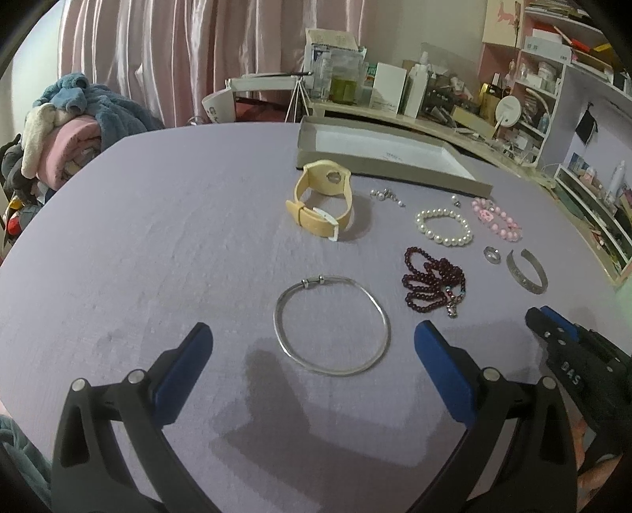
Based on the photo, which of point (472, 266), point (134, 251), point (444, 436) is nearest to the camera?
point (444, 436)

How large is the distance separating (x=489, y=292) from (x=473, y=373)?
152mm

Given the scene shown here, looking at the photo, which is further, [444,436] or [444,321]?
[444,321]

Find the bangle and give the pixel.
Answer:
(332, 324)

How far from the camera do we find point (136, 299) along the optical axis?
141 millimetres

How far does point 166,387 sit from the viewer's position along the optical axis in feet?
0.200

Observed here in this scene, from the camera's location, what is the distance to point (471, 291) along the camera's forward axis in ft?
0.577

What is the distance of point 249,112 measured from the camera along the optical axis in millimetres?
684

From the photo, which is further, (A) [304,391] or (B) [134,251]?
(B) [134,251]

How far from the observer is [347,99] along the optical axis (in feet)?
2.259

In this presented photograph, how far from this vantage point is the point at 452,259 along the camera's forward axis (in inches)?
7.93

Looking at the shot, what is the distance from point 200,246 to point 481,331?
0.234m

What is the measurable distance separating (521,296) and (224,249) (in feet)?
0.929

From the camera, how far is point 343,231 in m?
0.212

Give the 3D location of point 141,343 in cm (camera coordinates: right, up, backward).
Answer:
(-11.1, -5.5, -12.0)

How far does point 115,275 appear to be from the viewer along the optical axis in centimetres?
15.1

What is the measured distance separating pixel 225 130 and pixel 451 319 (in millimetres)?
462

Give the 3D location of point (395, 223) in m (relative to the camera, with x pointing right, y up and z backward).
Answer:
(0.079, 0.034, -0.229)
